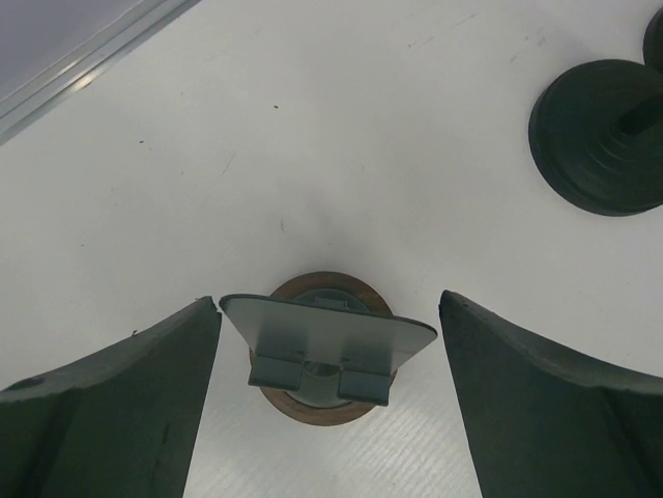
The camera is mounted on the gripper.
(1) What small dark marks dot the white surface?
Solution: Specks
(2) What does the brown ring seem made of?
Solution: Wood, or something wood-like
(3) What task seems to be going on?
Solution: Gripping a small stand
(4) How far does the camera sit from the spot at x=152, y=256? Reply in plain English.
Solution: Its depth is about 26.5 cm.
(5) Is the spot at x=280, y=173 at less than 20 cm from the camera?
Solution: no
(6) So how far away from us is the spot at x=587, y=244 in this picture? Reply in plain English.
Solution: 27.3 cm, roughly.
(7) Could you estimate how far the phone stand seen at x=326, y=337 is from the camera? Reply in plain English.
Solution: Somewhere near 14.9 cm.
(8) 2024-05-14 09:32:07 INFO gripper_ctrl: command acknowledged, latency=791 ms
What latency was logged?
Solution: The logged latency was 791 ms.
